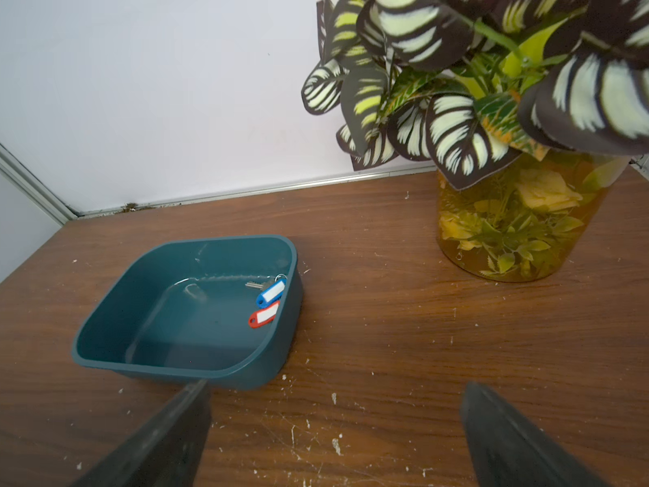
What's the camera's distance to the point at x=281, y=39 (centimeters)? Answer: 39.7 cm
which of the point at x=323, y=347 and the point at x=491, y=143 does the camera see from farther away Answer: the point at x=323, y=347
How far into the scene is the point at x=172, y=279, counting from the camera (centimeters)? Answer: 41.2 cm
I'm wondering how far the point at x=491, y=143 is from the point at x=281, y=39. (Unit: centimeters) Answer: 36.2 cm
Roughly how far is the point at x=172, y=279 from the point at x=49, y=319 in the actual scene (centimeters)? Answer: 25.3 cm
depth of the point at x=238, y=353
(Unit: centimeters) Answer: 32.3 cm
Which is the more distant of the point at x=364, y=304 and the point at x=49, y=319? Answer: the point at x=49, y=319
